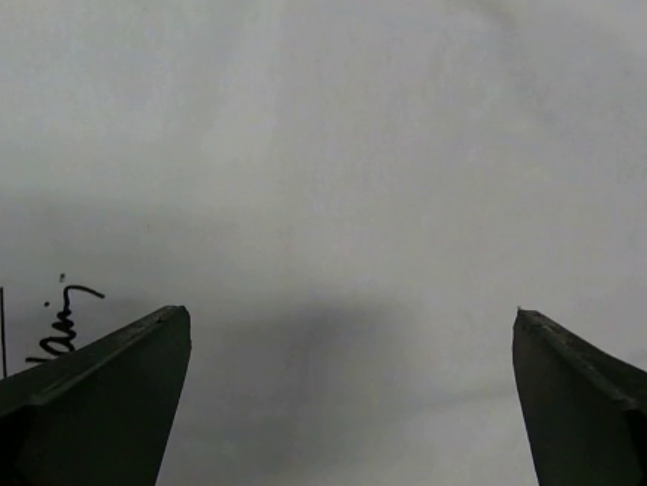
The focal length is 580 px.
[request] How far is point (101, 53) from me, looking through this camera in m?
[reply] Point (101, 53) sits about 0.183 m away.
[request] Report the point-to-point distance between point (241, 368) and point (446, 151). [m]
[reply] Looks like 0.112 m.
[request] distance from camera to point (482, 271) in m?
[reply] It's roughly 0.234 m from the lens.
